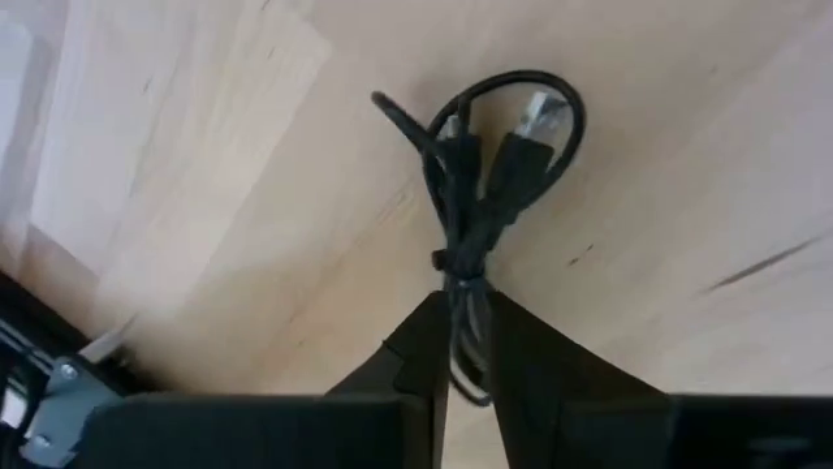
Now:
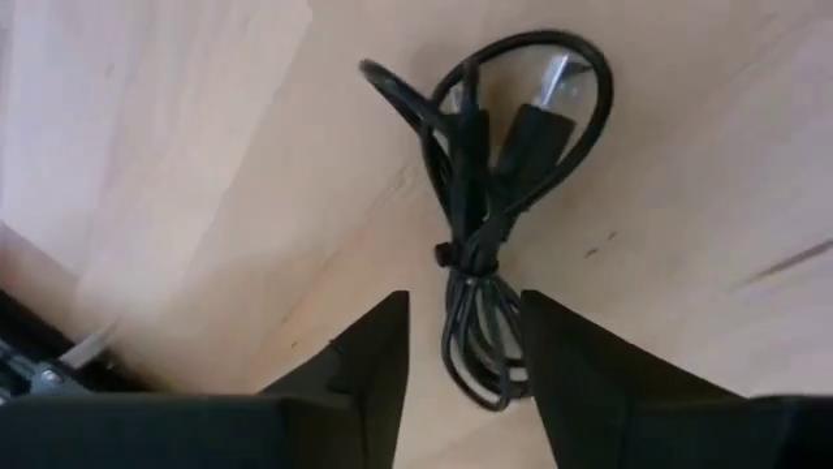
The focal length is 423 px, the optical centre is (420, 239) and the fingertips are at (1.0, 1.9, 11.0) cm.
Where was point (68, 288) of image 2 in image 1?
[88, 288]
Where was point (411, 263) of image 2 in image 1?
[413, 267]
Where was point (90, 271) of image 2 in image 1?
[111, 273]
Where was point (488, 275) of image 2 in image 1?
[477, 279]
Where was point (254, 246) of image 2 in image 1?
[268, 250]
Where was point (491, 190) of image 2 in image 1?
[479, 204]
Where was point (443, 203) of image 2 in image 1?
[440, 216]
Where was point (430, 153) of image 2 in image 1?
[429, 174]
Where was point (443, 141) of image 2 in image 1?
[441, 162]
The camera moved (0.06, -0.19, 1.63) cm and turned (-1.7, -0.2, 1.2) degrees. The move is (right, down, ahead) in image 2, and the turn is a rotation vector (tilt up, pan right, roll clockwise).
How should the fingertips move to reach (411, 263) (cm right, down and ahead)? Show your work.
In image 1: (413, 267)
Lens distortion: small
Without the rotation = (413, 267) rotated by (1.7, 0.2, -1.2) degrees = (415, 255)
Disparity in y = 255 − 263 = -8 px, too small to triangulate
Depth by eye ≈ 15.1 cm
Right of the camera = (x − centre x) × depth ÷ focal length = (411 − 420) × 15.1 ÷ 423 = -0.3 cm
Down from the camera = (y − centre y) × depth ÷ focal length = (263 − 239) × 15.1 ÷ 423 = 0.9 cm
Offset = (right, down, depth) − fingertips = (-0.3, 0.9, 15.1) − (1.0, 1.9, 11.0) = (-1.3, -1.0, 4.1) cm
Between the fingers? no
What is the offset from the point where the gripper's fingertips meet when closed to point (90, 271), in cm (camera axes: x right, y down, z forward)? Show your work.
In image 1: (111, 273)
Lens distortion: small
Without the rotation = (111, 273) rotated by (1.7, 0.2, -1.2) degrees = (115, 267)
Disparity in x = 115 − 90 = 25 px
Pixels from centre = 115 − 420 = -305 px
Depth = (focal length × move right − pixels from centre × move ahead) ÷ disparity = (423 × 0.06 − (-305) × 1.63) ÷ 25 = (25.38 − (-497.15)) ÷ 25 = 522.53 ÷ 25 = 20.9 cm
Right of the camera ≈ -16.5 cm
Down from the camera ≈ 1.6 cm
Offset = (right, down, depth) − fingertips = (-16.5, 1.6, 20.9) − (1.0, 1.9, 11.0) = (-17.5, -0.3, 9.9) cm
Between the fingers? no
